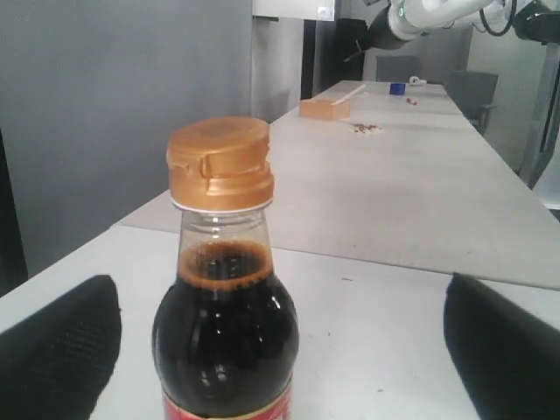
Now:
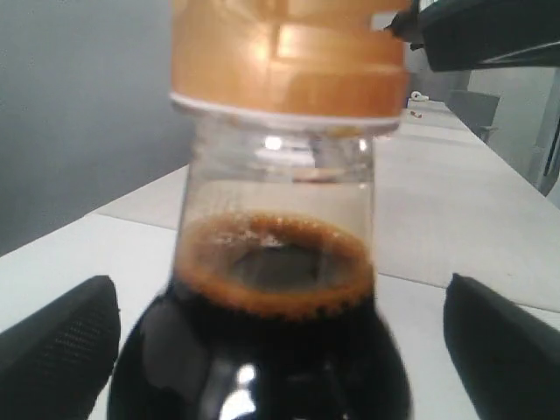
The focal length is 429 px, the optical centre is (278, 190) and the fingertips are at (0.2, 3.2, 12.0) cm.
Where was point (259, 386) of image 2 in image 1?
[220, 320]
